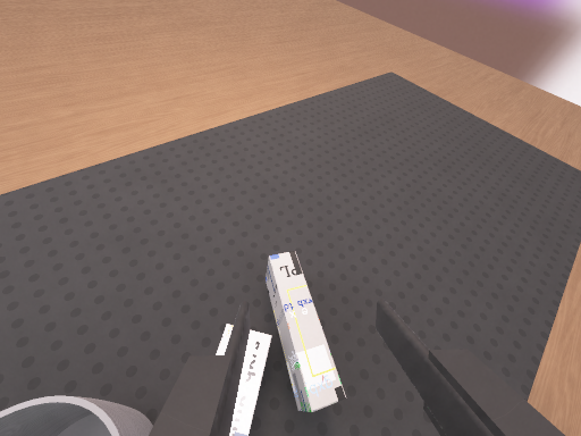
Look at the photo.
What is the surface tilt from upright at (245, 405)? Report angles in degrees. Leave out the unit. 90
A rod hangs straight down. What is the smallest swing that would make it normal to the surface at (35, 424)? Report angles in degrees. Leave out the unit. 87
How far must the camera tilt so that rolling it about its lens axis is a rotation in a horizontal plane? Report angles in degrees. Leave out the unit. 38
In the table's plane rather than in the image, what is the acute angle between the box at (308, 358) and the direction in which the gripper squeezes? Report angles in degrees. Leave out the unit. 75
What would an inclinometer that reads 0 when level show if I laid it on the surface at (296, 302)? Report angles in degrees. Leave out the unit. 0
